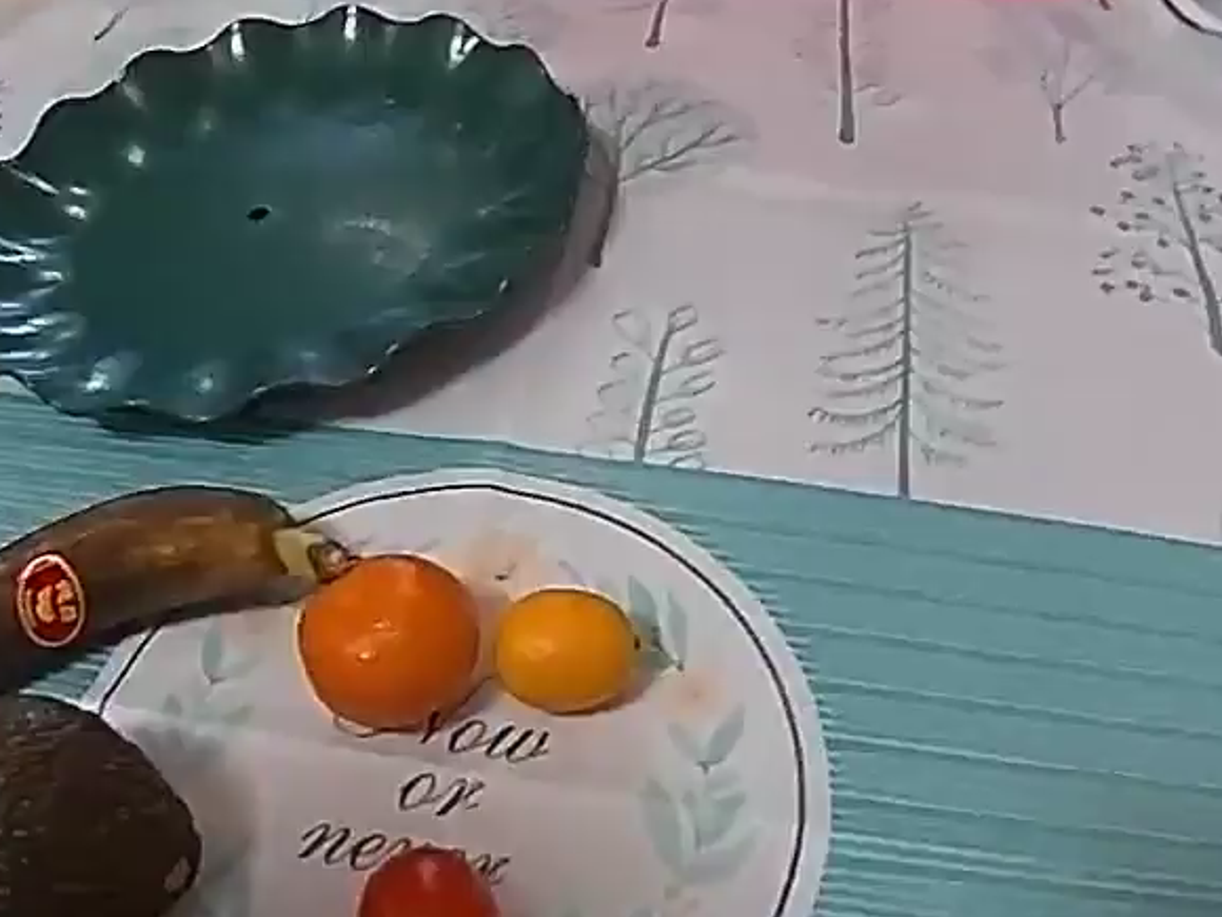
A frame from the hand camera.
**If the avocado were nudged slightly to the right from the camera's view, would the avocado and the large orange @ (386, 629) end up further apart or closer together? Format: JSON**
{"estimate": "closer together"}

**Name the side of the banana where the large orange @ (386, 629) isn't, left or right. Format: JSON**
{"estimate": "left"}

**Using the usual image convention with the origin at the top-left corner, which has a smaller row index: the avocado or the large orange @ (386, 629)? Format: JSON**
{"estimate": "the large orange"}

**If you ran np.flipud on the photo, which side would the avocado appear on, left or right? Format: JSON**
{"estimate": "left"}

